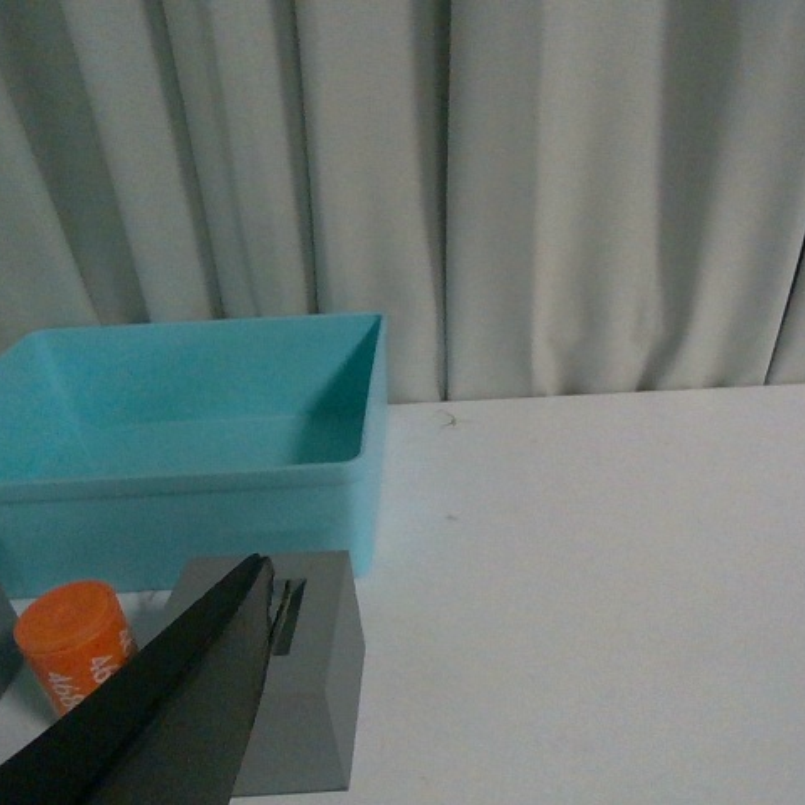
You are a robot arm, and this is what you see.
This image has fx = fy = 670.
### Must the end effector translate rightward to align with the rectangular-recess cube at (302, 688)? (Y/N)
N

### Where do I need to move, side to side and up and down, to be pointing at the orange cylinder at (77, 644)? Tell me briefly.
195mm left and 190mm down, roughly.

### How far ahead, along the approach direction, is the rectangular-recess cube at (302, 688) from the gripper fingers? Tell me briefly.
Roughly 116mm ahead of the tips.

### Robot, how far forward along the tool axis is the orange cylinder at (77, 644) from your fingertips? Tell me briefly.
That'd be 145mm.

